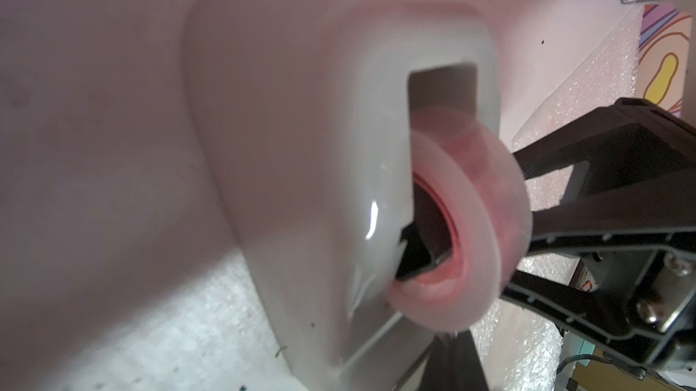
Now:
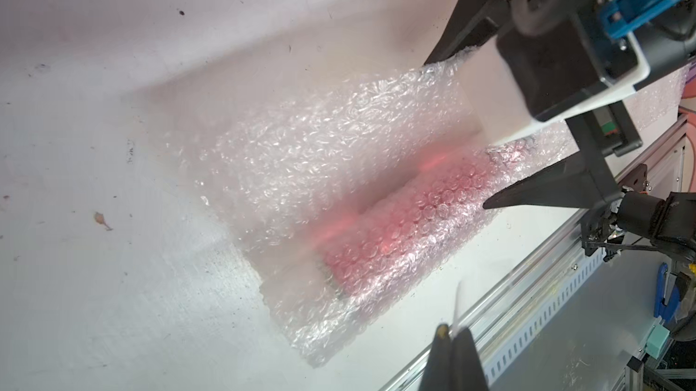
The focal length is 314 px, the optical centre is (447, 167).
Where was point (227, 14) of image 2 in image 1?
out of view
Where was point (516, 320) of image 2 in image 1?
out of view
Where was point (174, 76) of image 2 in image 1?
out of view
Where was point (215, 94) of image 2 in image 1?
out of view
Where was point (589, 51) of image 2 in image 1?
moved
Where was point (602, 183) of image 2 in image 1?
moved
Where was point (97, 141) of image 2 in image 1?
out of view
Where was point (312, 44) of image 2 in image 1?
out of view
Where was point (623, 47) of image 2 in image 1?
moved
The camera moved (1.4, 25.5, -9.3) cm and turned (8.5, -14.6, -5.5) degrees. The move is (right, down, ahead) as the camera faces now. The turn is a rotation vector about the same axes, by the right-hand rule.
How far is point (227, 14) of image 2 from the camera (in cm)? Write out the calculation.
In image 1: out of view, so can't triangulate
Depth ≈ 17.0 cm
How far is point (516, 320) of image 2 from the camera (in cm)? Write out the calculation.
In image 1: out of view, so can't triangulate
Depth ≈ 41.0 cm
